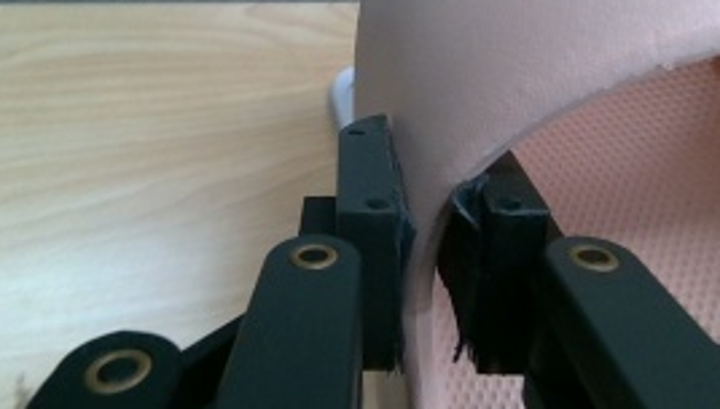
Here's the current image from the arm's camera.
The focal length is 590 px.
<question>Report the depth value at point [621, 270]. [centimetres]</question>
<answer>about 7.2 cm</answer>
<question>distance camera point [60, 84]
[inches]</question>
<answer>about 12.1 in</answer>
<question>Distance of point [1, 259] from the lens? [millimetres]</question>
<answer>about 276 mm</answer>
